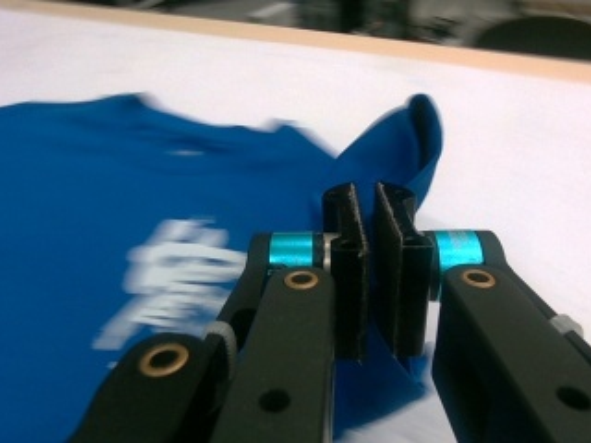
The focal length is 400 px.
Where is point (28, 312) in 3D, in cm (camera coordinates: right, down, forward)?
(-12.3, 4.3, 19.5)

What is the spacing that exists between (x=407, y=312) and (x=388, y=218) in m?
0.022

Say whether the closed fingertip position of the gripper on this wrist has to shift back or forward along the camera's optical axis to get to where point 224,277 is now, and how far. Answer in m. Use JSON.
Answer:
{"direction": "forward", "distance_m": 0.085}

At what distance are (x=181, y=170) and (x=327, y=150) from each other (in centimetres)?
9.2

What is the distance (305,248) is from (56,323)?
6.07 inches

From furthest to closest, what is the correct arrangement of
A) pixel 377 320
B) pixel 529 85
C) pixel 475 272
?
1. pixel 529 85
2. pixel 377 320
3. pixel 475 272

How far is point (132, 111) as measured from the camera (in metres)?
0.298

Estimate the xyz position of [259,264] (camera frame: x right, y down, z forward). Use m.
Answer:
(-0.008, 0.009, 0.088)

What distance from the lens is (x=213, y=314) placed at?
18.3 centimetres

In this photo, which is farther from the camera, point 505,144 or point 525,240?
point 505,144

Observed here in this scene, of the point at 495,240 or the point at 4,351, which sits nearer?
the point at 495,240

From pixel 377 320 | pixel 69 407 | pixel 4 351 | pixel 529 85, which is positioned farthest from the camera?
pixel 529 85

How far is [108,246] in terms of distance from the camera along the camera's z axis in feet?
0.718

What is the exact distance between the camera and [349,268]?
0.085m

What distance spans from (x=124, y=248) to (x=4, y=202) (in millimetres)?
96

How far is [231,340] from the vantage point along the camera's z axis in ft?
0.225

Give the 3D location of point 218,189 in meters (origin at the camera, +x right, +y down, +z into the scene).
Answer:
(-0.044, -0.019, 0.240)

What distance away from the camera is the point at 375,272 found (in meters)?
0.103

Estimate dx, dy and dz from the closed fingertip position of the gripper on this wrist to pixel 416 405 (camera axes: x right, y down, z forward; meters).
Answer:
(0.028, 0.062, 0.034)

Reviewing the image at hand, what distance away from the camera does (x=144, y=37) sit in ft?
1.372

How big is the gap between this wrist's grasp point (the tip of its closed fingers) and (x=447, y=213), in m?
0.120

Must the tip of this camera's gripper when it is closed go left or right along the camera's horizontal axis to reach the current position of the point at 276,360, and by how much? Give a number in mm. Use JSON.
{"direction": "left", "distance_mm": 20}

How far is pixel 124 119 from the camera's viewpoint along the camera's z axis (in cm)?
29.6

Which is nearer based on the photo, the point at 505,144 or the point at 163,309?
the point at 163,309

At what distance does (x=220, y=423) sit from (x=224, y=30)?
432mm

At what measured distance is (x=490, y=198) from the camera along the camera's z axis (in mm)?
216

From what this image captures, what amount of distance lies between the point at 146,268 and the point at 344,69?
0.229 m
